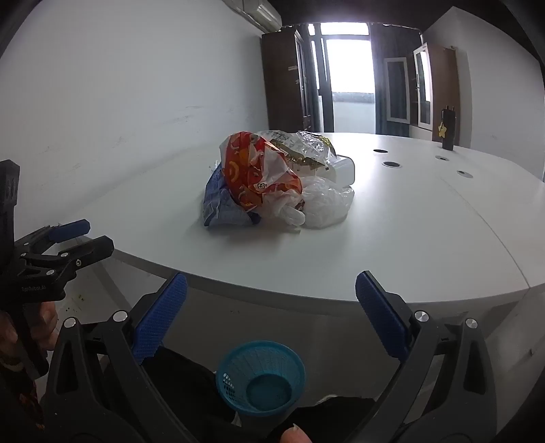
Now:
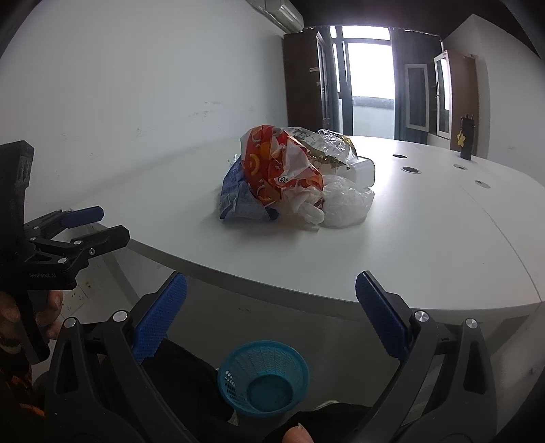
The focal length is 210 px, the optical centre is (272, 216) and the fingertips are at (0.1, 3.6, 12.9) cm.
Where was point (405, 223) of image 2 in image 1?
[387, 219]
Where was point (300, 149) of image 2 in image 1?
[277, 154]
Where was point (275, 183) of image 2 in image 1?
[255, 189]
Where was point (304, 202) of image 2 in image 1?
[284, 206]
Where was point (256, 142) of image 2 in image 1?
[235, 149]
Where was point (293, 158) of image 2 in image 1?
[271, 164]
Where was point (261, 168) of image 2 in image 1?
[241, 175]
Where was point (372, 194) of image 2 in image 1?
[352, 192]
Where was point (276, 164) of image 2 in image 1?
[255, 171]
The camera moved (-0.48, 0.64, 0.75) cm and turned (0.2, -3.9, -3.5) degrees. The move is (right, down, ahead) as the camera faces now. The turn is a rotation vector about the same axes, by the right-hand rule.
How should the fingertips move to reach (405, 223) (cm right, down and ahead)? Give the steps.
In image 1: (387, 219)
Lens distortion: too large to triangulate
Depth ≈ 27.1 cm
Right of the camera ≈ 20.2 cm
Down from the camera ≈ 1.0 cm
Offset = (right, down, depth) - fingertips = (20.2, 1.0, 27.1) - (0.1, 3.6, 12.9) = (20.1, -2.6, 14.2) cm
Would closing now pinch that exact spot? no
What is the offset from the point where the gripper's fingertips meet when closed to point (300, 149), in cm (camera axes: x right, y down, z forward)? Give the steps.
In image 1: (277, 154)
Lens distortion: small
Corrected for the turn = (277, 154) rotated by (-0.2, 3.9, 3.5) degrees = (295, 155)
Disparity in y = 155 - 149 = 6 px, too small to triangulate
Depth ≈ 23.9 cm
Right of the camera ≈ 3.4 cm
Down from the camera ≈ -8.0 cm
Offset = (right, down, depth) - fingertips = (3.4, -8.0, 23.9) - (0.1, 3.6, 12.9) = (3.3, -11.6, 11.0) cm
Would closing now pinch that exact spot? no
